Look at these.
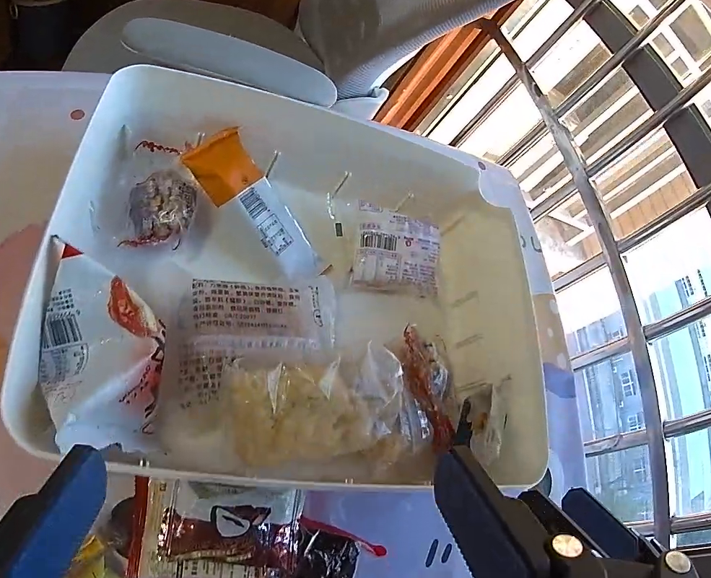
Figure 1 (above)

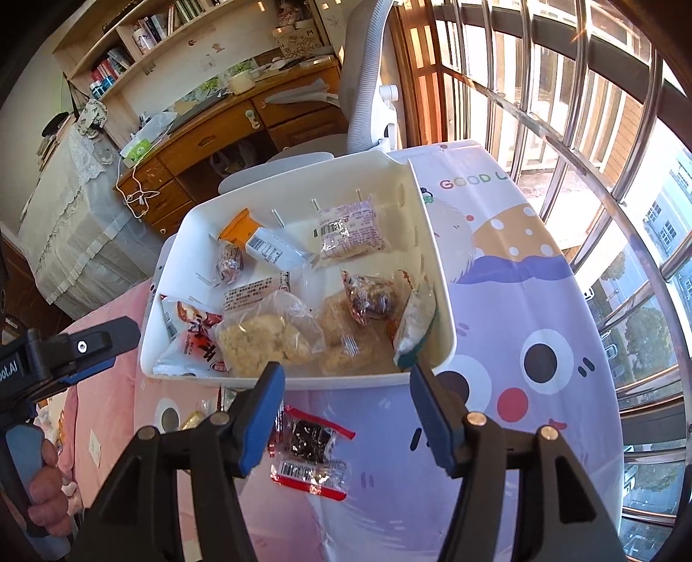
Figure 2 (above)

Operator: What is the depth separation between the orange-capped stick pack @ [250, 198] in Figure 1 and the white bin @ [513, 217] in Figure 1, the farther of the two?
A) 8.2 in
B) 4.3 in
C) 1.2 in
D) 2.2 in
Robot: D)
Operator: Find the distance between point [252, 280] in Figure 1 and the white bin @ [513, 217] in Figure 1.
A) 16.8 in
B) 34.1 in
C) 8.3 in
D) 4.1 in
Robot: C)
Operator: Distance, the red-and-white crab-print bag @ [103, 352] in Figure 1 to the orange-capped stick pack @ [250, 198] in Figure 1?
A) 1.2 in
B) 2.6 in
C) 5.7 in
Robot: C)
